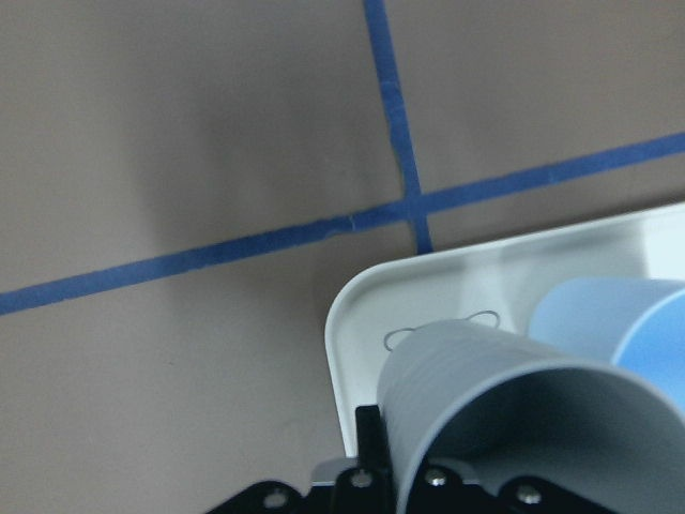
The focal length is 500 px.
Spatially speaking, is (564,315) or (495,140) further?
(495,140)

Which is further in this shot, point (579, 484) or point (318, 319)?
point (318, 319)

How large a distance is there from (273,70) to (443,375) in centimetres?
15.9

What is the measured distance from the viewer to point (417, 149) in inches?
9.45

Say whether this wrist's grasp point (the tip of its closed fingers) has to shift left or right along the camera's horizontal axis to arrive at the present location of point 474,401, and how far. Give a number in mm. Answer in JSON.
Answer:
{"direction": "right", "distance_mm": 39}

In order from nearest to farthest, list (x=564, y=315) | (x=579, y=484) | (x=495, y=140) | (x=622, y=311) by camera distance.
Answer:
(x=579, y=484) < (x=622, y=311) < (x=564, y=315) < (x=495, y=140)

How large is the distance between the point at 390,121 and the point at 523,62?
0.072 meters

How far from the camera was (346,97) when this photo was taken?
23.3 cm

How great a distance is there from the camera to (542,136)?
246 mm

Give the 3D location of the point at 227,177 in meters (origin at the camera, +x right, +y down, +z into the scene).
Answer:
(-0.055, -0.038, 0.231)

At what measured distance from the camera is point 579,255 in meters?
0.253

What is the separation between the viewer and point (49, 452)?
9.25 inches

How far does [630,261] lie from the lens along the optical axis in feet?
0.843

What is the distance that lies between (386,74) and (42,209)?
0.169 meters

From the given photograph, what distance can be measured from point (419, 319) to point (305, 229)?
0.071 meters

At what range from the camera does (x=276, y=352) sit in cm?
24.2

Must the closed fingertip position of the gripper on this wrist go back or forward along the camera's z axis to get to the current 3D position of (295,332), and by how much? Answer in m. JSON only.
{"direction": "forward", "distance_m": 0.082}

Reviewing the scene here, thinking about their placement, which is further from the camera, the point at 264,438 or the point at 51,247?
the point at 264,438

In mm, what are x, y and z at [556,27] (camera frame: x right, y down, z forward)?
(102, -112, 240)

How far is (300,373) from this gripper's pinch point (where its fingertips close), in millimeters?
92

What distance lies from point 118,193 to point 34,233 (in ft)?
0.136

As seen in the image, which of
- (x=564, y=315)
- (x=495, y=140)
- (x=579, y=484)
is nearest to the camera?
(x=579, y=484)

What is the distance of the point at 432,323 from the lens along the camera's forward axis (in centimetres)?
24.1

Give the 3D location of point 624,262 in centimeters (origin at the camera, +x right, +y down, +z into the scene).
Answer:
(14.4, 0.2, 25.6)

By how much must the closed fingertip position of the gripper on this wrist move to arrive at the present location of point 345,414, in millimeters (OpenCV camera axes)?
(-13, 19, 85)

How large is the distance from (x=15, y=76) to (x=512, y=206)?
0.775 ft

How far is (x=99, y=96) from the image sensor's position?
0.724 feet
